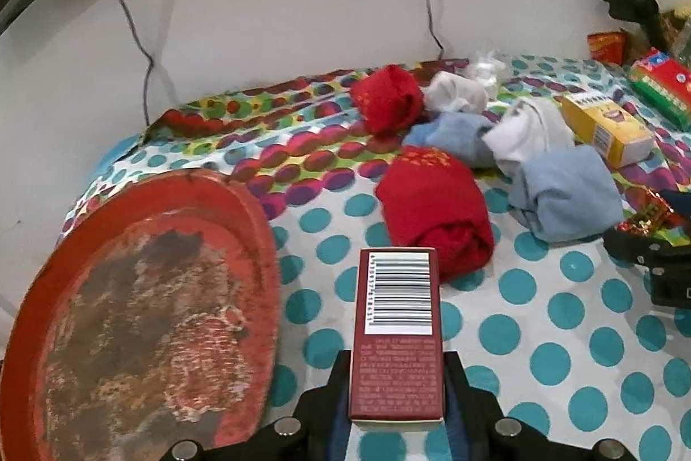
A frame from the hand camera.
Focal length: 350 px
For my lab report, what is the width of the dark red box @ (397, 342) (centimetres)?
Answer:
3
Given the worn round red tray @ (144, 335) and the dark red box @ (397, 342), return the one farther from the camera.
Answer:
worn round red tray
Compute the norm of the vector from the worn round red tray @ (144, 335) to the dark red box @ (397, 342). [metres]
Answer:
0.21
